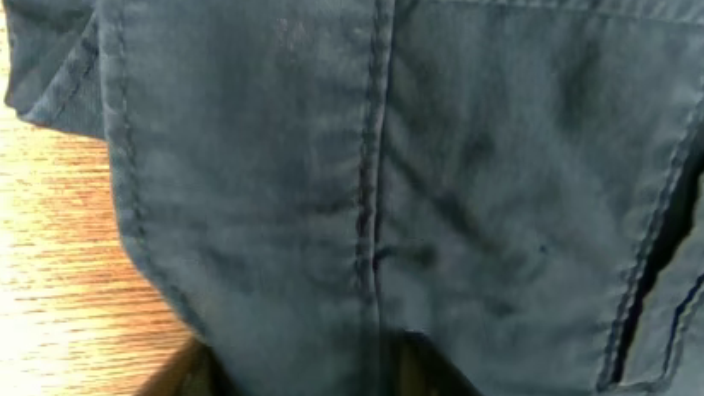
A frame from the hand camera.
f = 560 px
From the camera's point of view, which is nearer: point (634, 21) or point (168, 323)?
point (634, 21)
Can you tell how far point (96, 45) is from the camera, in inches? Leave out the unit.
3.0
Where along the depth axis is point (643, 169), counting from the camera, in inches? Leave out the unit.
3.7
